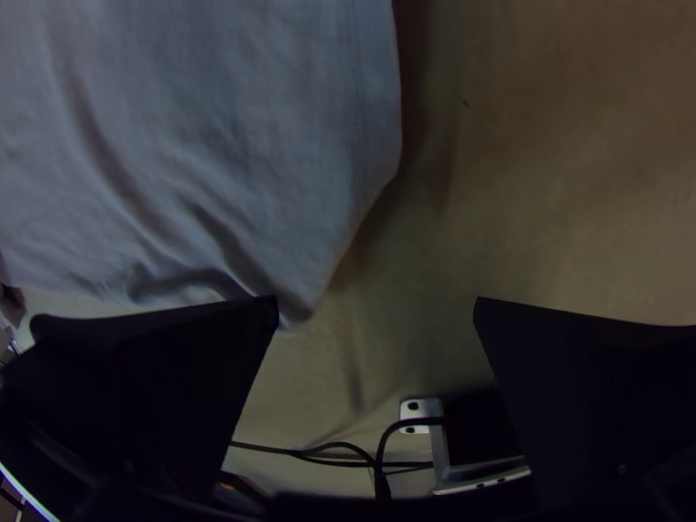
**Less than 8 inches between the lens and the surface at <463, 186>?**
Yes.

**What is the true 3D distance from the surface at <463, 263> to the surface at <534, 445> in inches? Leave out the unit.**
3.5

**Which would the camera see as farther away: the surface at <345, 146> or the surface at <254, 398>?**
surface at <254, 398>

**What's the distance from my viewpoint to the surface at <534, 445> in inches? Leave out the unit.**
2.8

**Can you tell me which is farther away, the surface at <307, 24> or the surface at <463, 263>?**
surface at <463, 263>

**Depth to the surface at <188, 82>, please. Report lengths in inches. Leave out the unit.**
4.2

